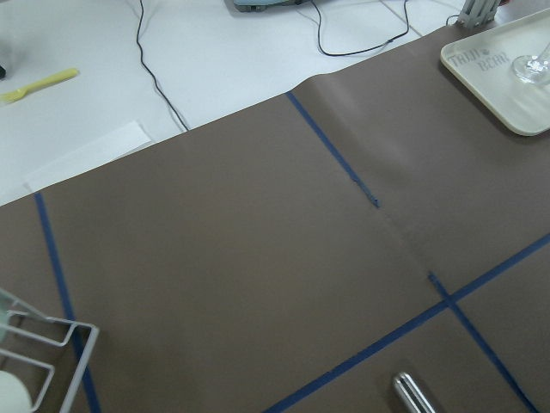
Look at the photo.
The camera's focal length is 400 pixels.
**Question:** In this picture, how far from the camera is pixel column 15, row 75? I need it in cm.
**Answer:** 82.3 cm

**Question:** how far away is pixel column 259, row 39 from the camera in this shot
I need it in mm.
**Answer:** 880 mm

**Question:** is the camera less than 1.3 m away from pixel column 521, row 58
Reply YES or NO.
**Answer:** YES

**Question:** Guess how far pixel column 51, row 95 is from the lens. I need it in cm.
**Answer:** 79.4 cm

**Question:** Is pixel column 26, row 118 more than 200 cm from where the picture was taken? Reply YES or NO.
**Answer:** NO

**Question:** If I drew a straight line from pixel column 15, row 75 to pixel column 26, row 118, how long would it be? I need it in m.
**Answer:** 0.134 m

